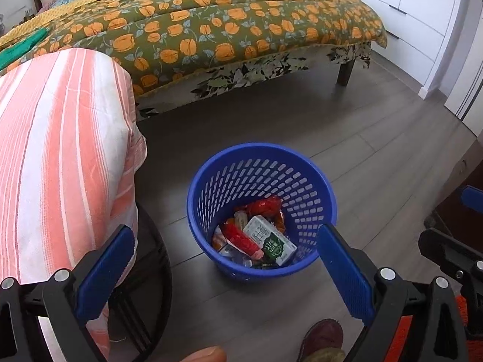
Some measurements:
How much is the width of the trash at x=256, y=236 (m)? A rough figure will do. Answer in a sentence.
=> A gripper closing on the trash at x=256, y=236 needs an opening of about 0.06 m.
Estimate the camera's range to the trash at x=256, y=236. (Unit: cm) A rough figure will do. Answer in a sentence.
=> The camera is separated from the trash at x=256, y=236 by 48 cm.
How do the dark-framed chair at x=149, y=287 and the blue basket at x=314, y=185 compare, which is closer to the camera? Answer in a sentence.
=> Between the dark-framed chair at x=149, y=287 and the blue basket at x=314, y=185, the one closer to the camera is the blue basket.
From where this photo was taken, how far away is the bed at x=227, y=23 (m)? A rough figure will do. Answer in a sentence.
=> The estimated depth of the bed at x=227, y=23 from the camera is 0.49 m.
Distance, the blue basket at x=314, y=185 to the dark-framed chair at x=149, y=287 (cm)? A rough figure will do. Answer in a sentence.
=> The blue basket at x=314, y=185 and the dark-framed chair at x=149, y=287 sit about 47 cm from each other.
